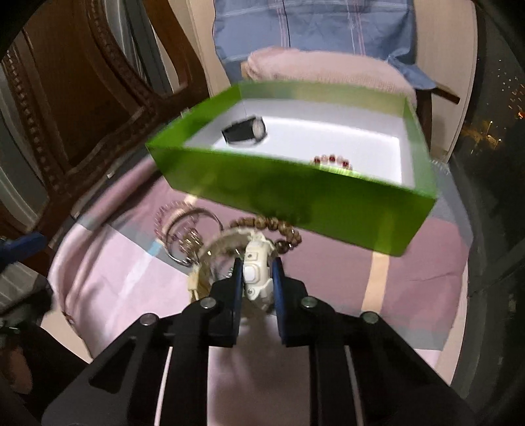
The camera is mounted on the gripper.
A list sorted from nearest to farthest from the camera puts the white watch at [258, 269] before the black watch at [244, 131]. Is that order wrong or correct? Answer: Correct.
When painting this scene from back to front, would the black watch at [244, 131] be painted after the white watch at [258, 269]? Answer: No.
